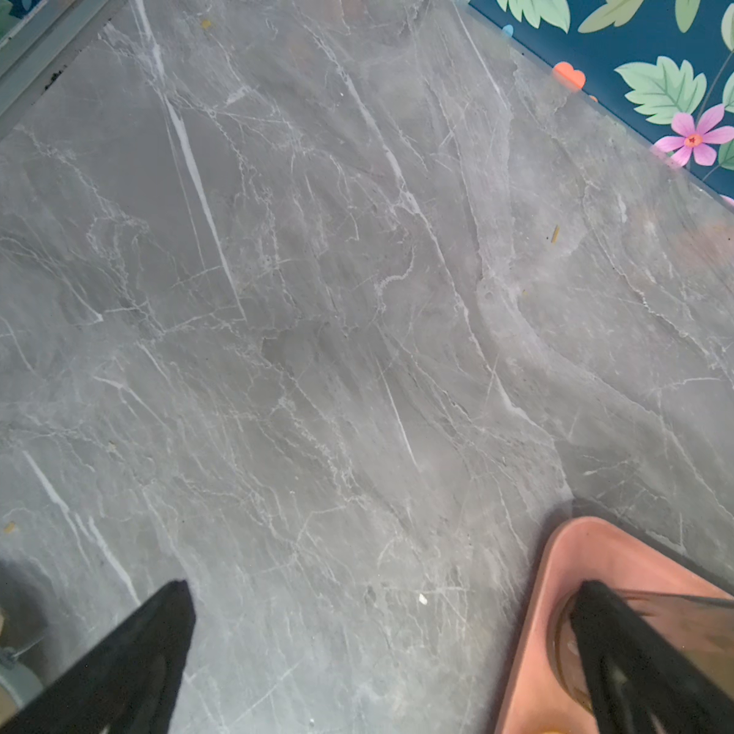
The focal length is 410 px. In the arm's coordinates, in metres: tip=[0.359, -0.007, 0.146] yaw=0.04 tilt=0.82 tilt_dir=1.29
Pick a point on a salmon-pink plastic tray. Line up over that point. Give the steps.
Salmon-pink plastic tray: pixel (593, 548)
Where the gripper would land: (312, 547)
Error right in the image ≈ 0.175 m
Error up in the image ≈ -0.006 m
Image right, in the arm's axes = (cos(yaw), sin(yaw)) = (cos(0.04), sin(0.04)) = (0.999, 0.040)
Image up, in the arm's axes = (-sin(yaw), cos(yaw)) = (-0.040, 0.999)
Move = error right × image right + error up × image up = 0.175 × (0.999, 0.040) + (-0.006) × (-0.040, 0.999) = (0.175, 0.001) m
Target = tip + move = (0.359, -0.007) + (0.175, 0.001) = (0.534, -0.006) m
Length of the move = √(0.175² + 0.001²) = 0.175 m
Already lined up (within 0.02 m)? 0.175 ≥ 0.02, so no
